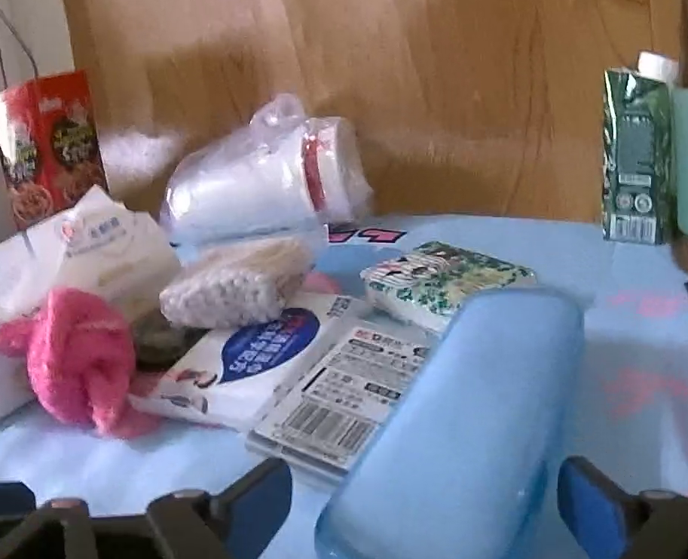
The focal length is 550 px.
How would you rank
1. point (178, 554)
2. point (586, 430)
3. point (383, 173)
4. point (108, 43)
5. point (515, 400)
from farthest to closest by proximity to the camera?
point (108, 43), point (383, 173), point (586, 430), point (515, 400), point (178, 554)

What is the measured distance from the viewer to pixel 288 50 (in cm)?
49.3

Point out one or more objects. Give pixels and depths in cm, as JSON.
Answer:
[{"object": "pale blue oblong plastic case", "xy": [460, 446], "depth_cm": 13.5}]

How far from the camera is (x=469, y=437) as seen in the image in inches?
5.39

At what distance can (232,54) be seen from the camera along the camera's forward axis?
52.4 centimetres

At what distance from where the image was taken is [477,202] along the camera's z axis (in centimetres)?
45.7

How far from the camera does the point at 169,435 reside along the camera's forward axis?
217 mm

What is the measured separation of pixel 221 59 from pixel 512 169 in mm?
310

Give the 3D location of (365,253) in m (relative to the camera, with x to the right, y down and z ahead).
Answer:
(0.014, -0.017, 0.366)

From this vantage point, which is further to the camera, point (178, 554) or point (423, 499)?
point (423, 499)

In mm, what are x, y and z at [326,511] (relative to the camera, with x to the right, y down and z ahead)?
(-5, 55, 126)

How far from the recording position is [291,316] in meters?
0.265

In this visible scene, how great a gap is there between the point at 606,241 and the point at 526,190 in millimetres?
110

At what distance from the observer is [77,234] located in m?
0.295

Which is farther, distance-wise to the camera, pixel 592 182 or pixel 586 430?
pixel 592 182

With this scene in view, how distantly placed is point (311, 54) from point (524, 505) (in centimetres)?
45.2

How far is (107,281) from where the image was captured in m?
0.290

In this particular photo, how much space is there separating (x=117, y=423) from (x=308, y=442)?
3.82 inches
